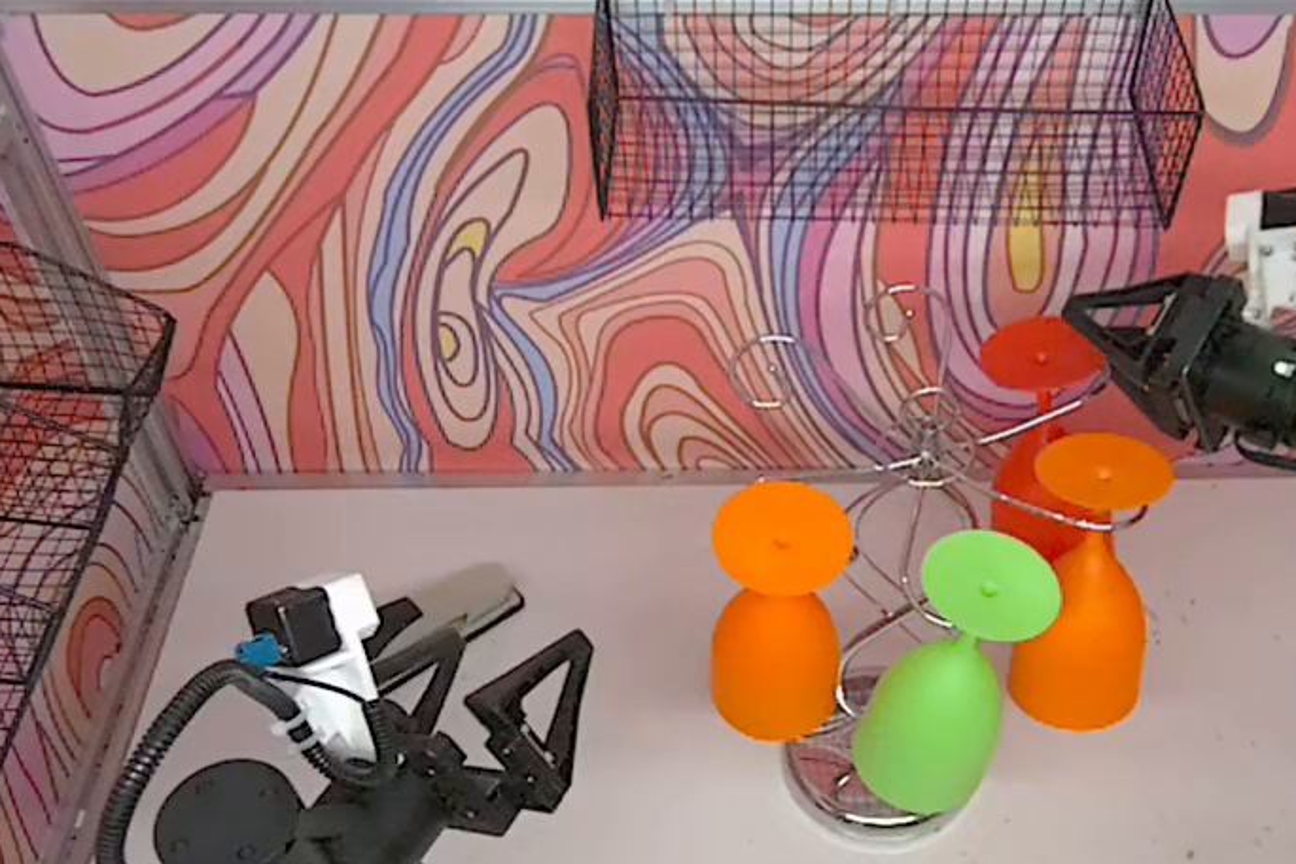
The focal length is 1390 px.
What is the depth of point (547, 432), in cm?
124.7
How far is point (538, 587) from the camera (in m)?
1.163
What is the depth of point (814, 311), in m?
1.165
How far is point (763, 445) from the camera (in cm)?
126.7
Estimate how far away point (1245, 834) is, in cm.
101.3
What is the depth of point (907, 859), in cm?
99.7
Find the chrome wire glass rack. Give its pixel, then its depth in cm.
(888, 356), 119.9 cm
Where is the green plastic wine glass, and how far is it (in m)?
(924, 742), 0.794 m
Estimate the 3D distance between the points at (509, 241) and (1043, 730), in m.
0.583
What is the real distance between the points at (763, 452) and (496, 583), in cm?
28.1
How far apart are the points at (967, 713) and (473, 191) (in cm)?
59.0
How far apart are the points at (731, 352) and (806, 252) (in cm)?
12.0
